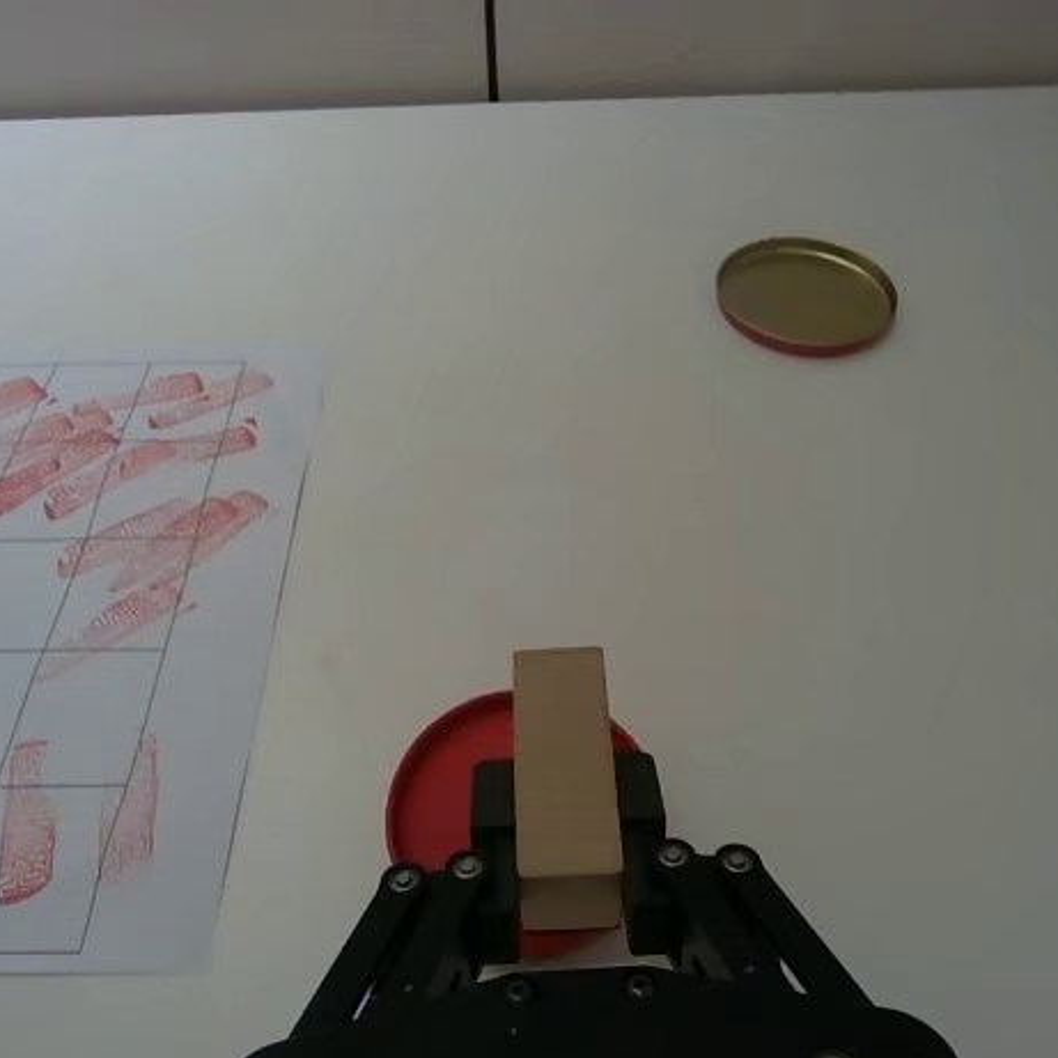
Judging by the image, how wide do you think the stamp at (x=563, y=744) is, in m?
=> Close to 0.018 m.
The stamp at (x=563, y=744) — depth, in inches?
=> About 6.5 in.
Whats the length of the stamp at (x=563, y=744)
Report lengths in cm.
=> Roughly 5.1 cm at its longest.
